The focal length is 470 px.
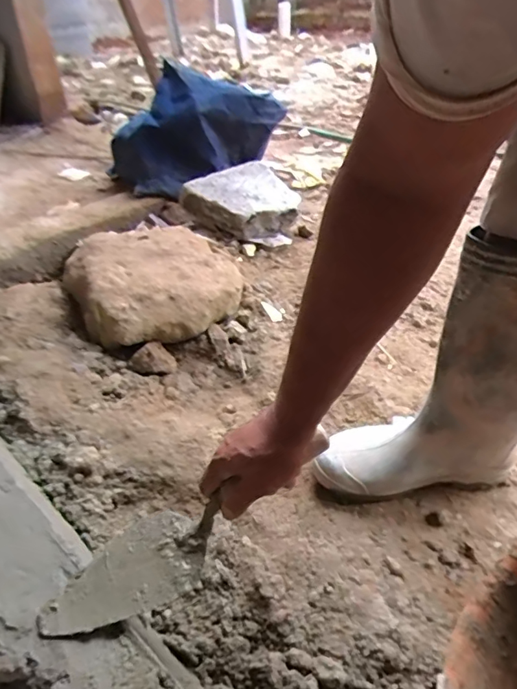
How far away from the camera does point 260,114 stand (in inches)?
46.89

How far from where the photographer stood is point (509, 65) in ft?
0.756

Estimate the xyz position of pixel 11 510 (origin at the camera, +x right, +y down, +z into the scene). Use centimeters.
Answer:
(-28.0, 18.8, 53.3)

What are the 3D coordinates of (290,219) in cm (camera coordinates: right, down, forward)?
(7.8, -30.5, 115.2)

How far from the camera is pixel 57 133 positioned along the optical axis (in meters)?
1.643

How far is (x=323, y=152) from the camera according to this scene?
1706 millimetres

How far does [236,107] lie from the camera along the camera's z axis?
118.0 centimetres

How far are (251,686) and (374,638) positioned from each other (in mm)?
140

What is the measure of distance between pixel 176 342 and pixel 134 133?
651 mm

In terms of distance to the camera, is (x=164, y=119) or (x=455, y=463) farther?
(x=164, y=119)

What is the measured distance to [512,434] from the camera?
1.902ft

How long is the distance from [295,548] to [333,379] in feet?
0.932

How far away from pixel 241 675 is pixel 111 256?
2.339 ft

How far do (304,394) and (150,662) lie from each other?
10.98 inches

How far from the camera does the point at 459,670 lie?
0.391 metres

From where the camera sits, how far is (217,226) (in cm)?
110.7

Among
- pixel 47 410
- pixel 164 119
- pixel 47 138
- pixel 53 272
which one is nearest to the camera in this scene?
pixel 47 410

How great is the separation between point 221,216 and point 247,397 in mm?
492

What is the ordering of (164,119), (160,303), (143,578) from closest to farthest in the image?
(143,578) → (160,303) → (164,119)

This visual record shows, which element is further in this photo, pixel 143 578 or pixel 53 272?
pixel 53 272

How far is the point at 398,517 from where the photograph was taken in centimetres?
61.8

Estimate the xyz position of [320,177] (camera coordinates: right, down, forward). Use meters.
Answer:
(0.203, -0.548, 1.549)

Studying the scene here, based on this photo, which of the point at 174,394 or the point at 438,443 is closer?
the point at 438,443
